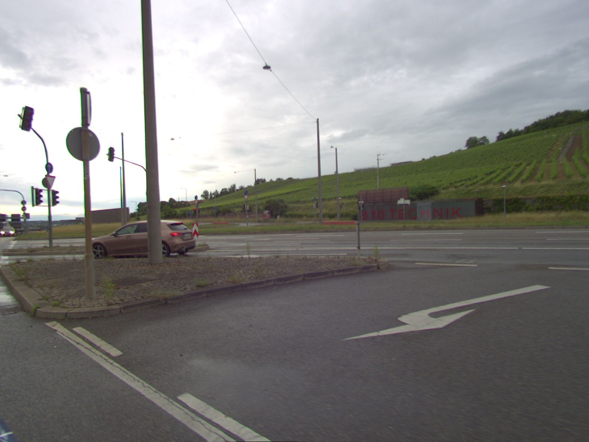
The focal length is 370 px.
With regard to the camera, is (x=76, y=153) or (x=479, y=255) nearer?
(x=76, y=153)

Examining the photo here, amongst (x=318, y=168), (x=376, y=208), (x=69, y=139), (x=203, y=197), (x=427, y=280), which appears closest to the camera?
(x=69, y=139)

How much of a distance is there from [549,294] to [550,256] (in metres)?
4.95

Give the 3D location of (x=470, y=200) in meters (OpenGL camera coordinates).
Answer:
(24.10, 2.71, -52.52)

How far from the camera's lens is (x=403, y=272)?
29.4 feet

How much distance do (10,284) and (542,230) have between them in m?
21.4

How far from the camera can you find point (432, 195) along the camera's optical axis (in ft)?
208

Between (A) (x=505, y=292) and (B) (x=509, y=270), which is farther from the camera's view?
(B) (x=509, y=270)

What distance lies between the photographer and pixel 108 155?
26.3 m

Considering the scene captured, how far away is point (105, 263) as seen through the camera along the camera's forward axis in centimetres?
1064

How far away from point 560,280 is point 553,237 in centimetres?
952

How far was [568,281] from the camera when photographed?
741 centimetres

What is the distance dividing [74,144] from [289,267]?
5.31 metres

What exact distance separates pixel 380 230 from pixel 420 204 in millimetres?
35106

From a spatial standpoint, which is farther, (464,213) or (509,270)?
(464,213)

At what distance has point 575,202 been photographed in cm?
4813

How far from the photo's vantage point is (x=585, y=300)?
19.8 ft

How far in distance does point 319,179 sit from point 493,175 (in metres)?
52.1

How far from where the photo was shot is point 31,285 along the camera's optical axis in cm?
745

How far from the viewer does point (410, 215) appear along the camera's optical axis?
190 feet

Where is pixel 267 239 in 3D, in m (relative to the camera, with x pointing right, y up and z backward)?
(-1.61, -1.06, -21.23)

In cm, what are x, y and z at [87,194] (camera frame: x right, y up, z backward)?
(-359, 45, -611)

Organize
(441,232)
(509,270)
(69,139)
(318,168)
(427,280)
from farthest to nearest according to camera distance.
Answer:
(318,168) → (441,232) → (509,270) → (427,280) → (69,139)
